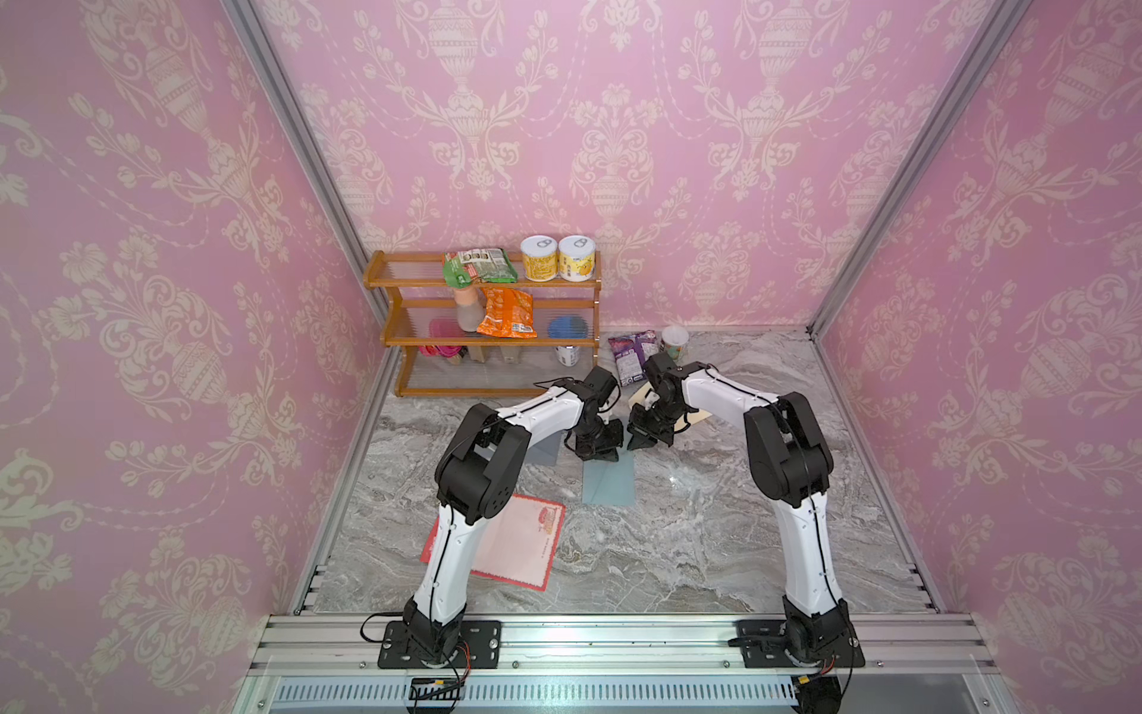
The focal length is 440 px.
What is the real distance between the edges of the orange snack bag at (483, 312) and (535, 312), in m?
0.117
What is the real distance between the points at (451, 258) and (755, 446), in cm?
67.8
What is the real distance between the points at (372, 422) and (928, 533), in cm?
122.6
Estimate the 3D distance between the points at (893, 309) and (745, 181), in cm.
43.3
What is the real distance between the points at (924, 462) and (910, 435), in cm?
6.2
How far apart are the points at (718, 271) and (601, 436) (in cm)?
54.3
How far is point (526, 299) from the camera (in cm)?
104.7
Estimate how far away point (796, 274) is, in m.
1.121
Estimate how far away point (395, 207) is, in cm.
98.3
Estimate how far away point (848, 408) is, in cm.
111.9
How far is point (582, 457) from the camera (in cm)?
90.4
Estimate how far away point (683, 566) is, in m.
0.833
